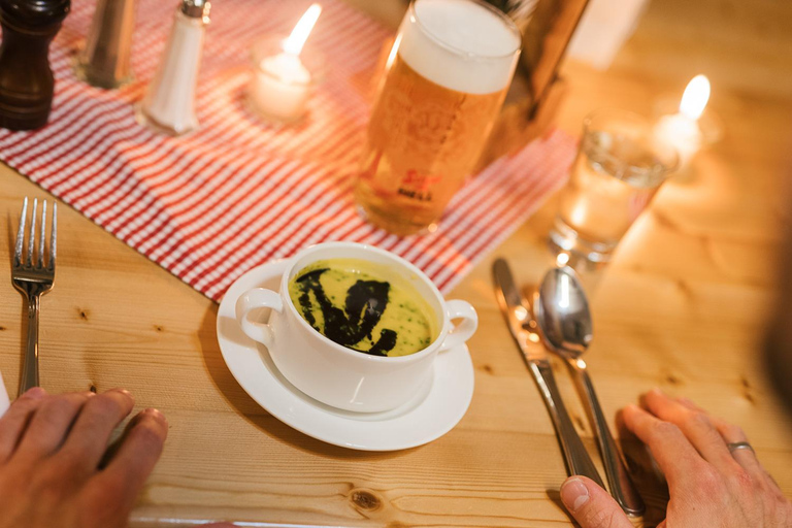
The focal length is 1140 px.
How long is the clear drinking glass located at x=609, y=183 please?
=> 12.0 cm.
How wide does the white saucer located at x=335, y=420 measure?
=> 14.8 cm.
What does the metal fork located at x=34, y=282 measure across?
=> 2.4 cm.
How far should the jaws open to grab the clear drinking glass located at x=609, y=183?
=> 6.6 cm.
